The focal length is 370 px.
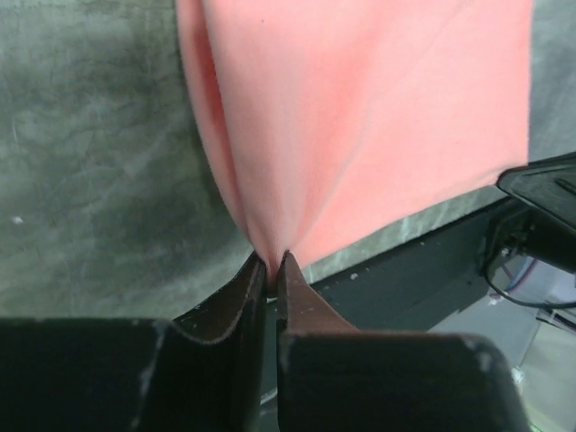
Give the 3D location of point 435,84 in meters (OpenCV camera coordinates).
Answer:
(0.083, -0.074, 0.205)

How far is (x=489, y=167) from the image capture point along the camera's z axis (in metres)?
0.24

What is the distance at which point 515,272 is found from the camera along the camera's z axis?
0.46m

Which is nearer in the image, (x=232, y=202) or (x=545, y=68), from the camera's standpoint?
(x=232, y=202)

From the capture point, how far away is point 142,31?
12.2 centimetres

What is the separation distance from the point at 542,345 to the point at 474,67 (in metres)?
0.77

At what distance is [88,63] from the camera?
0.12m

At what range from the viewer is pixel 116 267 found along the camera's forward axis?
148 mm

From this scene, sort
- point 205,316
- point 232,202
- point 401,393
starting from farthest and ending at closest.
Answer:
point 232,202 → point 205,316 → point 401,393

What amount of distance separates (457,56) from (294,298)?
18.8cm

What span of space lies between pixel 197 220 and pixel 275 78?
69mm

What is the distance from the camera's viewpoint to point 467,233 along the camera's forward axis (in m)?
0.34

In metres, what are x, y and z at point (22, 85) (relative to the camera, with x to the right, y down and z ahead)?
(-0.079, -0.039, 0.108)

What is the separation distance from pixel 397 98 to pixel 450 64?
45 mm

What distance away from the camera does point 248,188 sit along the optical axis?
0.461 feet

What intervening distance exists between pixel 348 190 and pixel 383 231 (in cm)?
8.5

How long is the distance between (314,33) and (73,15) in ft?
0.29

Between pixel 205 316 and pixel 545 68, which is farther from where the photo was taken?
pixel 545 68

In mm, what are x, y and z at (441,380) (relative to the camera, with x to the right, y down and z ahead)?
(13, 14, 31)

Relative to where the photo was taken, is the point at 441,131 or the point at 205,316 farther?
the point at 441,131

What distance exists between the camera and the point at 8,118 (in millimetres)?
109

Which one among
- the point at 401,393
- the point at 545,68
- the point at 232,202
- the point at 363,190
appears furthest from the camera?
the point at 545,68

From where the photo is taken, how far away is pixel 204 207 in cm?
16.2
